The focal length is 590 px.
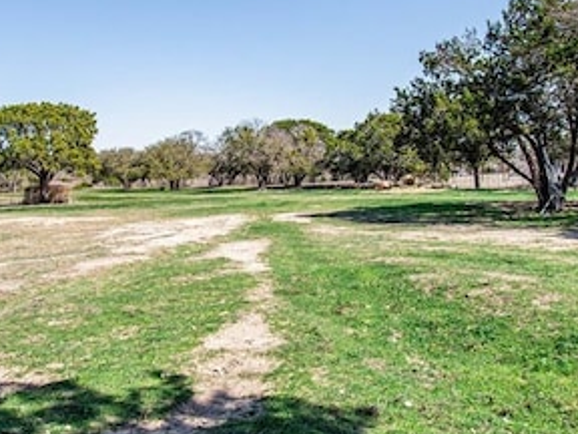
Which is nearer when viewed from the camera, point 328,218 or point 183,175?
point 328,218

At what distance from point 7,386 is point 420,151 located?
20.3 metres

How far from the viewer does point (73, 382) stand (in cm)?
549

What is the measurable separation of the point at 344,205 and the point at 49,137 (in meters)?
24.8

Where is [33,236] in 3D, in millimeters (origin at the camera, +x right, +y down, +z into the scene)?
(-8702, 623, 19791)

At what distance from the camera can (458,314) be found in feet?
23.6

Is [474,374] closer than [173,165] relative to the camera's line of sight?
Yes

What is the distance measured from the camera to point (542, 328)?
6.39 meters

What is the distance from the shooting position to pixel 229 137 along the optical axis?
244ft

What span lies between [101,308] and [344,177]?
69.8m

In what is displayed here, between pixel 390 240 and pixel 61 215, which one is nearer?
pixel 390 240

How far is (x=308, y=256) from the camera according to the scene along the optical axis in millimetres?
12623

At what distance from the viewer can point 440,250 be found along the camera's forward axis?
490 inches

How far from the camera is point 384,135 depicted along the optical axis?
60292mm

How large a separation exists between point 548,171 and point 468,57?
5268 mm

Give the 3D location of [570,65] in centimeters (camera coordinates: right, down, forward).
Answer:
(896, -488, 1921)

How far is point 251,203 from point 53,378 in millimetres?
30307

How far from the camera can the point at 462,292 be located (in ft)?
26.5

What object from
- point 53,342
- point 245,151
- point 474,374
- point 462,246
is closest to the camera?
point 474,374

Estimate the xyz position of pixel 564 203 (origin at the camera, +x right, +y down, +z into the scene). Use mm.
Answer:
(11233, -600, 24991)

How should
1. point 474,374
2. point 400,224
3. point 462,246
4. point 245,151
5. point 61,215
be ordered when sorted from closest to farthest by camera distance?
point 474,374 < point 462,246 < point 400,224 < point 61,215 < point 245,151

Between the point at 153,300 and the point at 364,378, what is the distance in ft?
14.2

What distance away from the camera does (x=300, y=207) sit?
30.6 m
